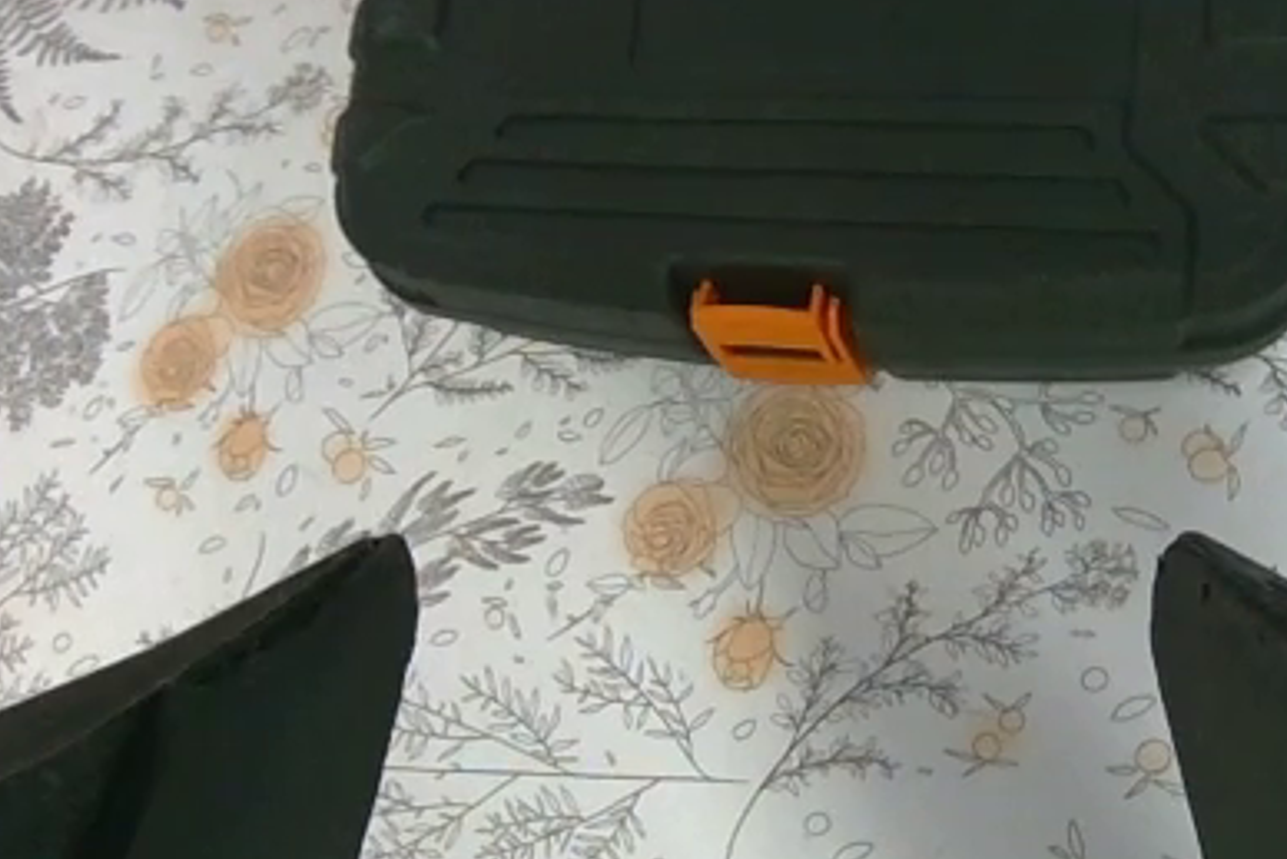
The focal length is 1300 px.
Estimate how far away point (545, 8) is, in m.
0.323
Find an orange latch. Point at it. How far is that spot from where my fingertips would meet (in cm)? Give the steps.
Where the fingertips would meet: pixel (778, 562), depth ≈ 14.9 cm
Orange latch: pixel (761, 343), depth ≈ 31.2 cm
Ahead = object depth - fingertip depth = 31.2 - 14.9 = 16.3 cm
Right of the fingertips ≈ -0.5 cm
Down from the fingertips ≈ -3.2 cm
Distance = sqrt(ahead^2 + right^2 + down^2) = sqrt(16.3^2 + (-0.5)^2 + (-3.2)^2) = 16.6 cm
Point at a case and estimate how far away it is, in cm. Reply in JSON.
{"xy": [917, 77], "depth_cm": 29.5}
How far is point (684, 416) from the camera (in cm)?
36.4
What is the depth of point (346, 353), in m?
0.395
